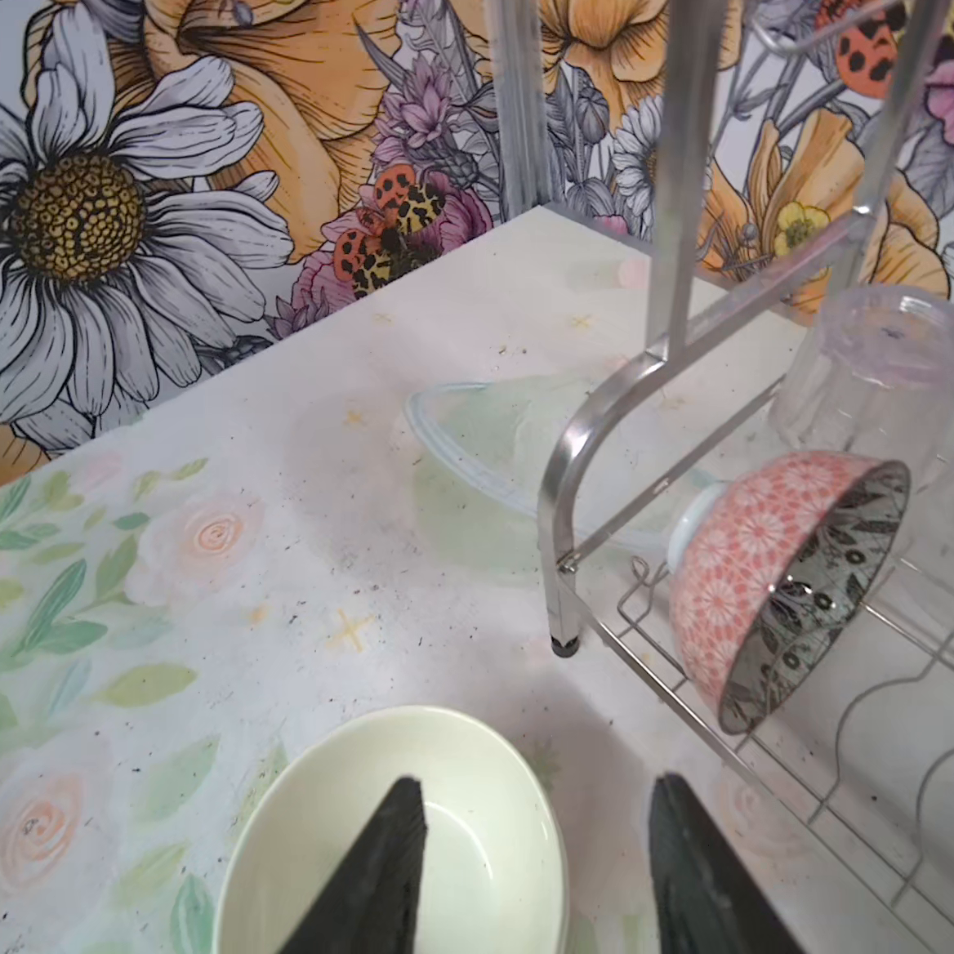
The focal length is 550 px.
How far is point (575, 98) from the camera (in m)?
0.598
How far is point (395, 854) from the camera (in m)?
0.076
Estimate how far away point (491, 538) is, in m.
0.370
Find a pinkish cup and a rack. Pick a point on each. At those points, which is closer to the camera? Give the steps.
Pinkish cup: pixel (782, 554), depth ≈ 17.3 cm
Rack: pixel (940, 724), depth ≈ 27.4 cm
Depths: 17.3 < 27.4
Answer: pinkish cup
